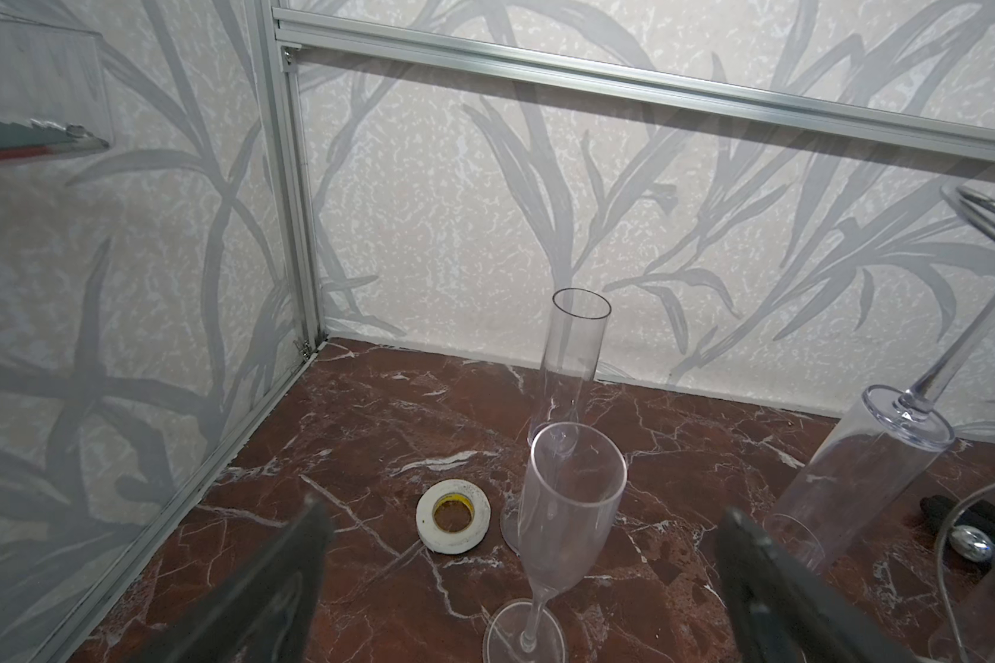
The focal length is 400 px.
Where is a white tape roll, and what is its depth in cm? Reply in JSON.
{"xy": [452, 491], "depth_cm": 42.2}
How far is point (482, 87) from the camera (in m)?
0.495
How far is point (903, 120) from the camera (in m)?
0.442
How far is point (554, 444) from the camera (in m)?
0.238
